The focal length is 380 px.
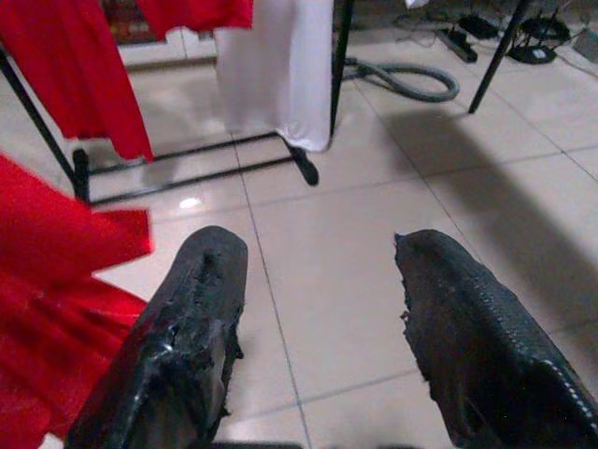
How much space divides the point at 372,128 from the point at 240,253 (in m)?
1.177

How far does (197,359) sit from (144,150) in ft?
3.031

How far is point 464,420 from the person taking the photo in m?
0.068

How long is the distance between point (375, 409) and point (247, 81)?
839 millimetres

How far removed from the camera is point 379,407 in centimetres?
70.0

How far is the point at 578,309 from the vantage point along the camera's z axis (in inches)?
32.31

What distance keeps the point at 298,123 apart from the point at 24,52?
0.645 metres

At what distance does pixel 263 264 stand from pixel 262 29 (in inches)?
22.15

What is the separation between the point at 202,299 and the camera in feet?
0.219

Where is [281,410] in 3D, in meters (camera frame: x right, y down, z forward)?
(-0.033, 0.355, 0.701)

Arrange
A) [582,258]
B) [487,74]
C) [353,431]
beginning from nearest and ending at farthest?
[353,431], [582,258], [487,74]

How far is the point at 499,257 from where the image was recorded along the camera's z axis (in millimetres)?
888

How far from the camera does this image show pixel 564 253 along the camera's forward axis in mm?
896

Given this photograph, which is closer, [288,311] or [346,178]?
[288,311]

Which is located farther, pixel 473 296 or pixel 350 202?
pixel 350 202

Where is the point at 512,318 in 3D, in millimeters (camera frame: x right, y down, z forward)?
(35, 16, 62)

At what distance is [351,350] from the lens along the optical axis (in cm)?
76.6

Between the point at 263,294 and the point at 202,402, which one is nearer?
the point at 202,402

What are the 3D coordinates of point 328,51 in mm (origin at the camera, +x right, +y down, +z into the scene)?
(69, -399, 885)

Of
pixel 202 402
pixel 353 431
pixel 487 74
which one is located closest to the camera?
pixel 202 402

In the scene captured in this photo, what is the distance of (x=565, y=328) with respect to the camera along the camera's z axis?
797mm

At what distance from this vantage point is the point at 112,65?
0.754m

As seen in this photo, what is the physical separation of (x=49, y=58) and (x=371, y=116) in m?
0.895
